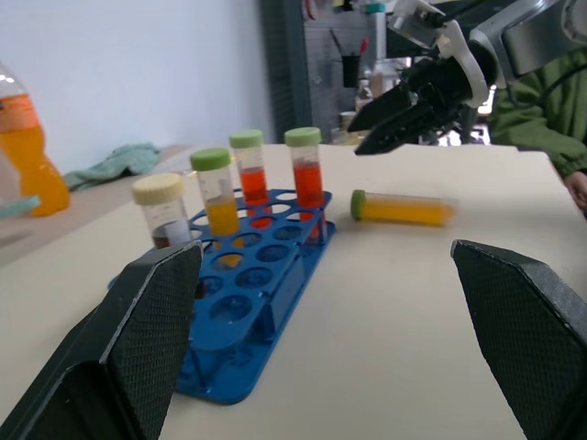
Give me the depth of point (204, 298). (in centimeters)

~24 centimeters

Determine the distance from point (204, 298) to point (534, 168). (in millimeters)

~522 millimeters

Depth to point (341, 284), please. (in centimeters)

~32 centimeters

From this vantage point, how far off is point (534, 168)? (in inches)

~21 inches

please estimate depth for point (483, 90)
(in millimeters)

~312 millimeters

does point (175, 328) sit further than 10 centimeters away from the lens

no

